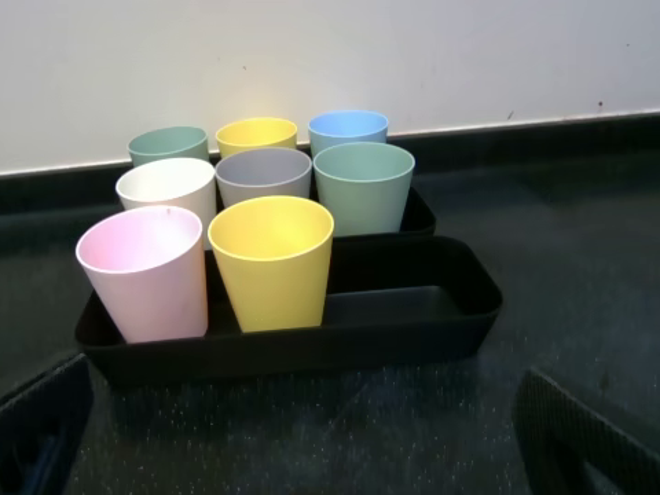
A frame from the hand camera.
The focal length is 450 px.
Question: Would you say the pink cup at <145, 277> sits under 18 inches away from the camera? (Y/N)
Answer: Y

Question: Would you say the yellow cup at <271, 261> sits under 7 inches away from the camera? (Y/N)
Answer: N

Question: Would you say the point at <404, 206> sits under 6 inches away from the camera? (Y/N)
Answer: N

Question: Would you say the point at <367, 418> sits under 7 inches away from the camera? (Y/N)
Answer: N

